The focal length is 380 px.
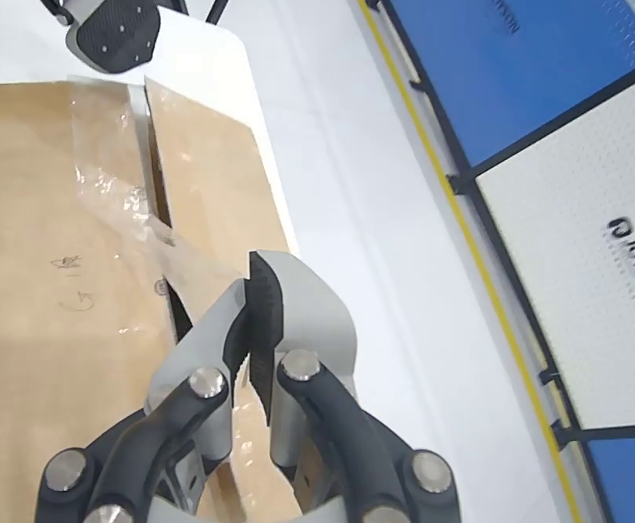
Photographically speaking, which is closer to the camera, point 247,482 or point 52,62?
point 247,482

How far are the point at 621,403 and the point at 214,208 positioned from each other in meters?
2.39

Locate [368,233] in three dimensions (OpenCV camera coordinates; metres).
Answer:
(0.200, -0.100, 1.710)

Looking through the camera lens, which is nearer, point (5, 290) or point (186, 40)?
point (5, 290)

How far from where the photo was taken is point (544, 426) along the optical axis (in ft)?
6.67

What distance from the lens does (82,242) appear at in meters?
0.20

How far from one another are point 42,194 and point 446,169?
2404 mm

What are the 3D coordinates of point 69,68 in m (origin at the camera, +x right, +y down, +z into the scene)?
(-0.315, -0.243, 0.427)

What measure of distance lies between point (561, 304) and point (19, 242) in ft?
7.90

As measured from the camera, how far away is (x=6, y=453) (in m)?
0.15

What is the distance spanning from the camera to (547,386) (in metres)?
2.17

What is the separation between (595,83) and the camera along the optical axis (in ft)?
6.17

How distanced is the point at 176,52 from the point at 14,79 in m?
0.24

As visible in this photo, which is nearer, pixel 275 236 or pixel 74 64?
pixel 275 236

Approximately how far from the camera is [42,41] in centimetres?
41.6

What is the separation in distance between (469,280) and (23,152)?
2.10 metres

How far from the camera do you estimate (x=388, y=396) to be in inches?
56.27

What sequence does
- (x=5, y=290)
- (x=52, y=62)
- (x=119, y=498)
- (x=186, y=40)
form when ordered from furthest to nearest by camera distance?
(x=186, y=40)
(x=52, y=62)
(x=5, y=290)
(x=119, y=498)

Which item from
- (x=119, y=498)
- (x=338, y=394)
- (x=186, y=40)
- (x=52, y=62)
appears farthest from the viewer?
(x=186, y=40)

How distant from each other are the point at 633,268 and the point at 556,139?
0.73 metres

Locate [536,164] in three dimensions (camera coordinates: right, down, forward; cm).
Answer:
(116.9, -50.7, 218.0)

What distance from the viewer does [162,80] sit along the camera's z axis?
512mm

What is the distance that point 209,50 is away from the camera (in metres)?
0.59
